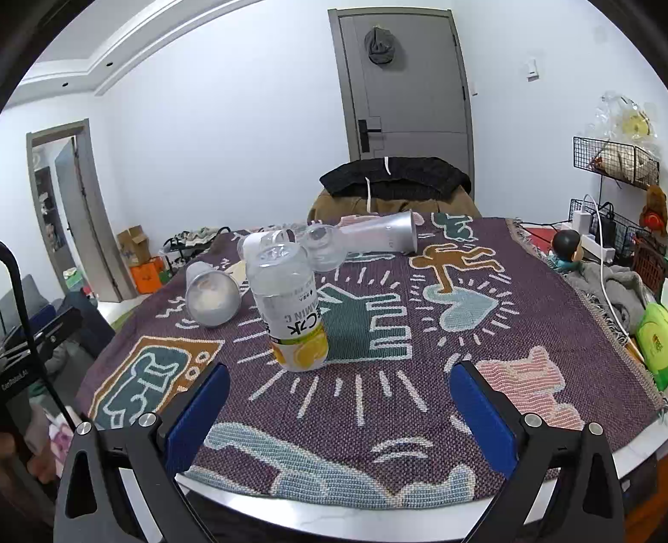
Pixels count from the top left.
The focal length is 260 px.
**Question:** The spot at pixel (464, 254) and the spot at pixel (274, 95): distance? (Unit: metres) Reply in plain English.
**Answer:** Straight line: 1.780 m.

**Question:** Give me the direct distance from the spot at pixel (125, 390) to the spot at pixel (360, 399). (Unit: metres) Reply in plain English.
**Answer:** Best guess: 0.324 m.

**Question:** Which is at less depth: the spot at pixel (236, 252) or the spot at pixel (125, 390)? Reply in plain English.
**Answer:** The spot at pixel (125, 390) is closer to the camera.

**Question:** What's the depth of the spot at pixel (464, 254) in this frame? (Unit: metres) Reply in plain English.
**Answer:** 0.475 m from the camera.

